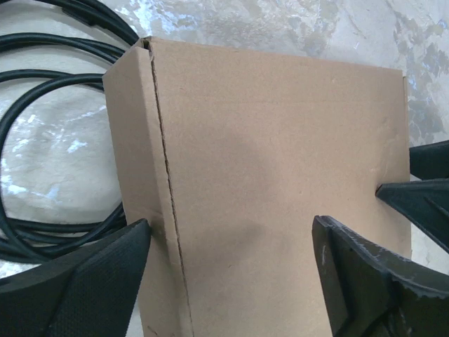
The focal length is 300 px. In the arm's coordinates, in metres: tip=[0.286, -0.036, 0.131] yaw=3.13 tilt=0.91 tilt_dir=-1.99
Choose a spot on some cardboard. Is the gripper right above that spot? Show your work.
Cardboard: at (261, 136)
Going straight down, the gripper lands at: (229, 217)
Gap right in the image ≈ 0.022 m
Gap up in the image ≈ 0.043 m
Image right, in the arm's axes = (cos(yaw), sin(yaw)) = (cos(3.13), sin(3.13)) = (-1.000, 0.012)
Image up, in the arm's axes = (-sin(yaw), cos(yaw)) = (-0.012, -1.000)
Move = gap right · image right + gap up · image up = 0.022 · (-1.000, 0.012) + 0.043 · (-0.012, -1.000) = (-0.023, -0.043) m
Target = tip + move = (0.286, -0.036) + (-0.023, -0.043) = (0.263, -0.079) m
Distance to move = √((-0.023)² + (-0.043)²) = 0.049 m
Lined up (within 0.02 m)? 0.049 ≥ 0.02, so no
